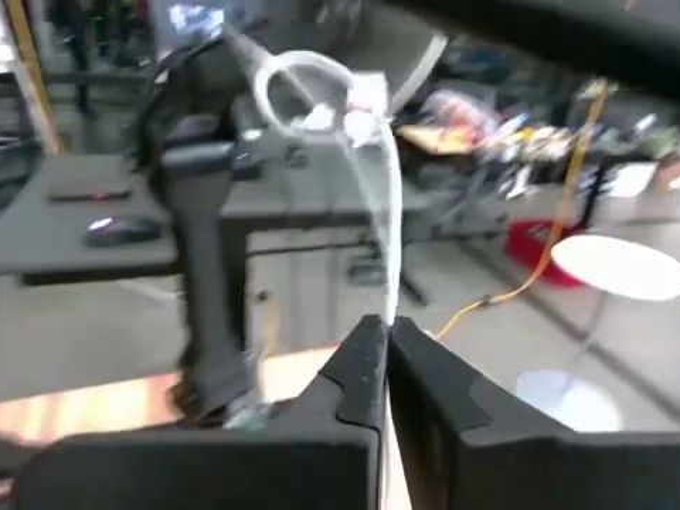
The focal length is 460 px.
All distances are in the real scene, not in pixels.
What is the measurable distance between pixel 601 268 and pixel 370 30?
1545mm

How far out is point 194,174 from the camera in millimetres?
421

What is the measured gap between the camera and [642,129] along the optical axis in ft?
8.757

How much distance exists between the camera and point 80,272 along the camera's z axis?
742 millimetres

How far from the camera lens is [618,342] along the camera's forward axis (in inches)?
89.37

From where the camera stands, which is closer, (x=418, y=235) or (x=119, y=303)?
(x=119, y=303)

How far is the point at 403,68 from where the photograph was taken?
241 mm

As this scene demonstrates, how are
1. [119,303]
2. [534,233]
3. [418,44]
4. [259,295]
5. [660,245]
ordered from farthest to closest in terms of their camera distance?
1. [660,245]
2. [534,233]
3. [259,295]
4. [119,303]
5. [418,44]

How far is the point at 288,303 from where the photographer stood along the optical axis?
7.793ft

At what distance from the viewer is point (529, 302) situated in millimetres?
2561

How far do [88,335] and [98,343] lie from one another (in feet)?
0.301

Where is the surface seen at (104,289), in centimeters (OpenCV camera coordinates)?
(-118.7, 17.5, 229.9)

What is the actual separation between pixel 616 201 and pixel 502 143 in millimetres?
2757

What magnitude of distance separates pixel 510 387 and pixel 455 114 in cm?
135.7

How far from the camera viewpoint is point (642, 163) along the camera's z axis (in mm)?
2551

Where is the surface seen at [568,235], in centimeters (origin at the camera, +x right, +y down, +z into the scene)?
(156.3, -13.0, 308.8)

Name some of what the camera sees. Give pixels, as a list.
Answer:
- white cord (394, 278)

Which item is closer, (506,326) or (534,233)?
(506,326)
